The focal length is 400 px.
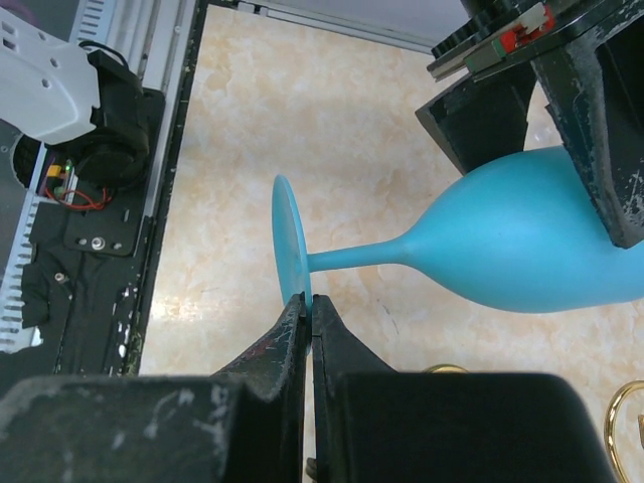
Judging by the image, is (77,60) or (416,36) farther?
(416,36)

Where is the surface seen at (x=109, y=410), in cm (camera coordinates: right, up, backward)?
(-1.7, -1.4, -3.2)

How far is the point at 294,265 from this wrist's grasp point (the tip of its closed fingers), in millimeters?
15

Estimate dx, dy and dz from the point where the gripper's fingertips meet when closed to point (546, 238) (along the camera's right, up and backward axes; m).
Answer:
(0.089, 0.022, 0.000)

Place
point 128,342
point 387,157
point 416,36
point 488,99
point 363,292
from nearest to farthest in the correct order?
point 488,99
point 128,342
point 363,292
point 387,157
point 416,36

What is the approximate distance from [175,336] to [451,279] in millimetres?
343

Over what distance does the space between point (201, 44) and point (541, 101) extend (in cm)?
48.6

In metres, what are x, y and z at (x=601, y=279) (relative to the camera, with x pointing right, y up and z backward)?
(0.110, -0.013, -0.153)

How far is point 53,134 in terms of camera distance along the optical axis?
28.8 cm

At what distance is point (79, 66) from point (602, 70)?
0.330 metres

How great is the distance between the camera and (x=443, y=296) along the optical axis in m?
0.491

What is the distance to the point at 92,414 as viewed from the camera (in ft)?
0.104

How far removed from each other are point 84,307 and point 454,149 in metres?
0.388

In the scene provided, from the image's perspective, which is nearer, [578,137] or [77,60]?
[578,137]

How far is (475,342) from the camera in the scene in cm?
48.7

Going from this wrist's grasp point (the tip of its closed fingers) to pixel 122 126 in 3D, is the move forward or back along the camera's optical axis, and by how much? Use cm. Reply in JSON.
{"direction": "forward", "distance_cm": 17.3}

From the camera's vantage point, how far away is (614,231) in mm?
139

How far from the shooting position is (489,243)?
0.154 meters

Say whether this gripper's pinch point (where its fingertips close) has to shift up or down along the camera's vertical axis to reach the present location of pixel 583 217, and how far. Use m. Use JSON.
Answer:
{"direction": "up", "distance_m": 0.030}

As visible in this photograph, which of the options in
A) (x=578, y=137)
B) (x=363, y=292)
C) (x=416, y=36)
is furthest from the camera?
(x=416, y=36)

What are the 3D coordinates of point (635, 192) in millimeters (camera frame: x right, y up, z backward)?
(108, 18, -134)

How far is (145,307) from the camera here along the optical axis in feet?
1.383

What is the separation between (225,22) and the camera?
1.649ft

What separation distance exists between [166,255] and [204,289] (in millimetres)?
57

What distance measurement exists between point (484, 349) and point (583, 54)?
1.439 feet

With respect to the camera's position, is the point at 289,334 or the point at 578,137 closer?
the point at 289,334

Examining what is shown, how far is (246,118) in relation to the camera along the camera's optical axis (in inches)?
19.05
